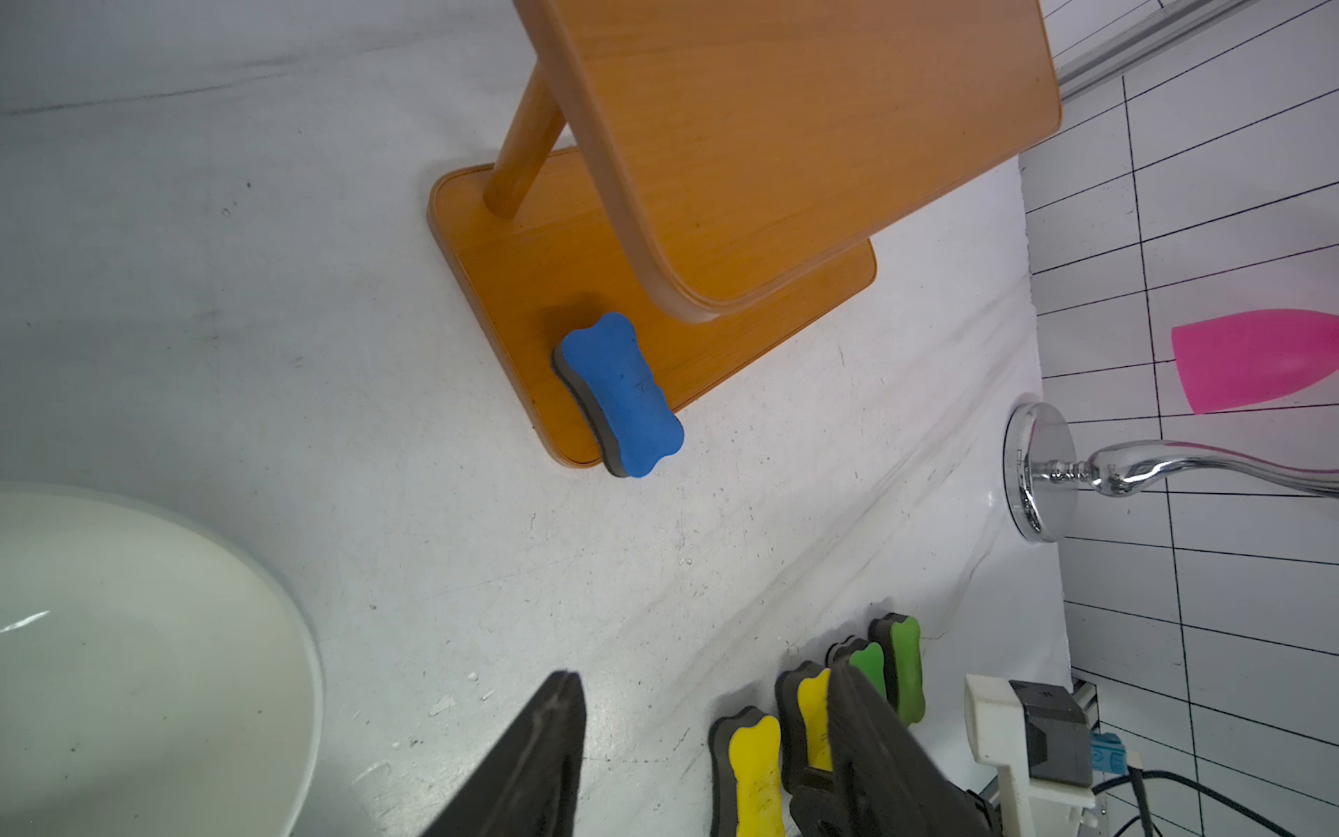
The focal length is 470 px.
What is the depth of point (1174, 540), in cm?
54.5
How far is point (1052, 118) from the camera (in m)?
0.246
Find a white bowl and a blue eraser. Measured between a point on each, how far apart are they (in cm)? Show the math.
White bowl: at (160, 672), depth ~ 15.1 cm
Blue eraser: at (602, 367), depth ~ 21.4 cm
Offset in the image plane ~ 16.3 cm
Depth offset = 21.4 - 15.1 = 6.3 cm
Total distance = sqrt(offset in the image plane**2 + depth offset**2) = sqrt(16.3**2 + 6.3**2) = 17.5 cm
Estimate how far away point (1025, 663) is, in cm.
50.0
